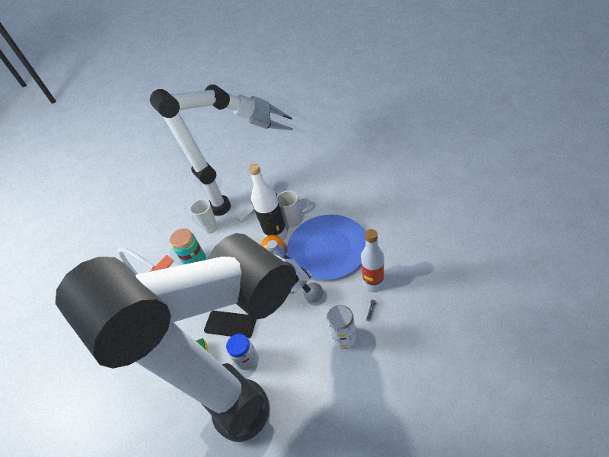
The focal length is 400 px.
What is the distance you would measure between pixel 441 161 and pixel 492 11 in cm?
119.0

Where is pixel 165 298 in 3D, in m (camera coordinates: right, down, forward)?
(-0.194, 0.097, 0.562)

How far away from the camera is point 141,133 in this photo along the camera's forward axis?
1868 millimetres

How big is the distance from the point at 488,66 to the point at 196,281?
67.87 inches

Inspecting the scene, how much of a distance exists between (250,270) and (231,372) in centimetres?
39.7

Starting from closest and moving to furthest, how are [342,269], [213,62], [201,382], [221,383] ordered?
[201,382] → [221,383] → [342,269] → [213,62]

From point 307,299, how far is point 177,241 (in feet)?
1.415

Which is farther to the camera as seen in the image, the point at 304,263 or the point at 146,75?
the point at 146,75

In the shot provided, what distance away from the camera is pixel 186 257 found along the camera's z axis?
4.098ft

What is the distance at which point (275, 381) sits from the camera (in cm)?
103.1

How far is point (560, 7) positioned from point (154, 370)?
7.995 feet

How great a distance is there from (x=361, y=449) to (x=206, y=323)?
532 millimetres

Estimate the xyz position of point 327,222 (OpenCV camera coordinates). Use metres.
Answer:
(0.077, -0.019, 1.331)

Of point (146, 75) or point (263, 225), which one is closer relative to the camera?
point (263, 225)

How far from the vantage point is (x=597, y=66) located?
1657 millimetres

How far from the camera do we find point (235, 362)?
3.356 feet

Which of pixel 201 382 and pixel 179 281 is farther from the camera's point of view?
pixel 201 382

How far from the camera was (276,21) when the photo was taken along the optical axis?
7.941ft

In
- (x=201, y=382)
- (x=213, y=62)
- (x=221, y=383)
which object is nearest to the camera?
(x=201, y=382)

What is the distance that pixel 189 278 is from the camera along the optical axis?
0.592 metres

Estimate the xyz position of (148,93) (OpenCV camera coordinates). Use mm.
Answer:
(-816, -705, 2103)

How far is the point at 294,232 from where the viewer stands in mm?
1318

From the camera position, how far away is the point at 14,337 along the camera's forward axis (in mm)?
1245
